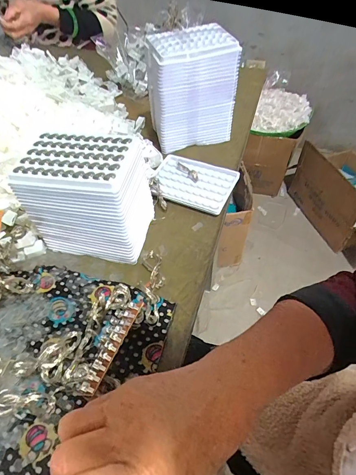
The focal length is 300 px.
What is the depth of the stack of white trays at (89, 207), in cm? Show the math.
Endpoints: (14, 196), (151, 196)
True span ≈ 17.4 cm
Apparent span = 151 - 14 = 137 px
Distance from the camera = focal length × true span / apparent span = 300 × 17.4 / 137 = 38.1 cm
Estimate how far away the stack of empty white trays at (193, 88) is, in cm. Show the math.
Endpoints: (198, 25), (198, 146)
True span ≈ 20.6 cm
Apparent span = 146 - 25 = 121 px
Distance from the camera = focal length × true span / apparent span = 300 × 20.6 / 121 = 51.1 cm
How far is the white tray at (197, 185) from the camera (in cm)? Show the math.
Endpoints: (155, 171), (230, 196)
True span ≈ 12.7 cm
Apparent span = √((230 - 155)² + (196 - 171)²) = 79 px
Distance from the camera = focal length × true span / apparent span = 300 × 12.7 / 79 = 48.2 cm
